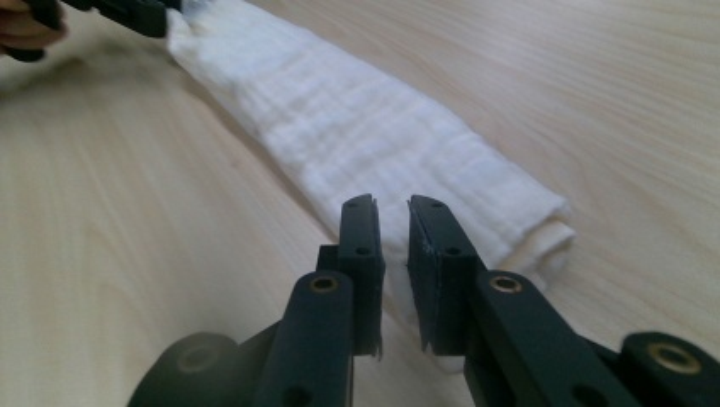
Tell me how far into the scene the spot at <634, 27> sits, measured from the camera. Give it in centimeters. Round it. About 19 centimeters.
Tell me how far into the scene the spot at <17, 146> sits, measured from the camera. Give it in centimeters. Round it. About 25 centimeters.
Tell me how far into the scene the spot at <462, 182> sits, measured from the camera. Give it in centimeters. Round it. About 11 centimeters.
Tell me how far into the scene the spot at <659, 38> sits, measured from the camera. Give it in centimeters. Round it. About 18 centimeters.
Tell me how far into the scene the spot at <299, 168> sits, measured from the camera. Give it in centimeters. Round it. About 16 centimeters.
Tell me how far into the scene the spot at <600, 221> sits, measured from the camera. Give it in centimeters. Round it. About 14 centimeters.
